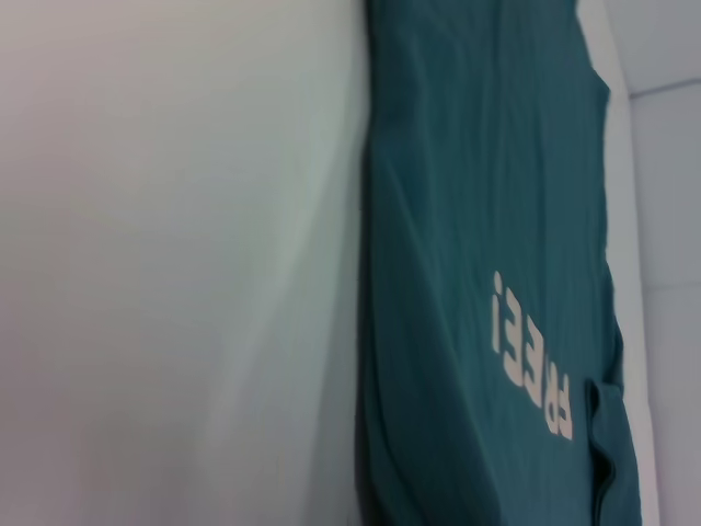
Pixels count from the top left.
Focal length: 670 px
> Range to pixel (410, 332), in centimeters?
24.3 centimeters.
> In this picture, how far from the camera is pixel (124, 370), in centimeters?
14.4 centimeters.
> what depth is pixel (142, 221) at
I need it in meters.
0.153 meters.
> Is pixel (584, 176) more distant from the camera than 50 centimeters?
Yes.
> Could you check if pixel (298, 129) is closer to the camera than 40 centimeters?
Yes.
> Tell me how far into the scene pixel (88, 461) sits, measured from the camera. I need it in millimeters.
133 millimeters.
